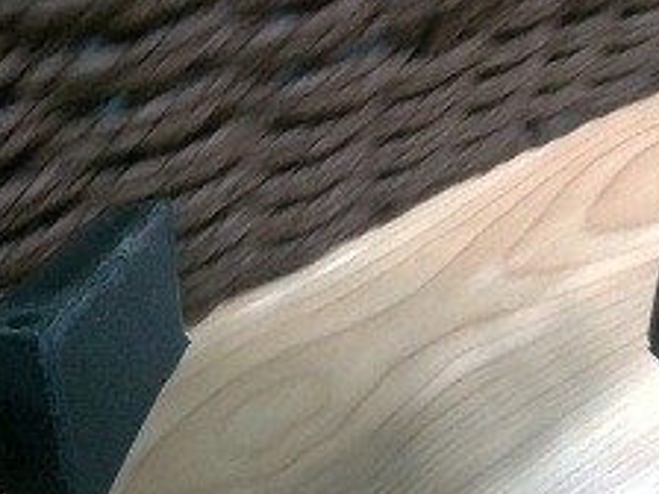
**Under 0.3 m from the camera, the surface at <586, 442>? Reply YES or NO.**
YES

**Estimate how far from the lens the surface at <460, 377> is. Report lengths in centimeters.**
14.2 cm

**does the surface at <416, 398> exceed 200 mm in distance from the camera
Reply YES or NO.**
NO

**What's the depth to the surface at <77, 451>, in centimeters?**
7.1 cm

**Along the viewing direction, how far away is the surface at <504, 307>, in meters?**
0.151 m

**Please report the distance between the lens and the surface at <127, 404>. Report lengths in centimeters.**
8.4 cm

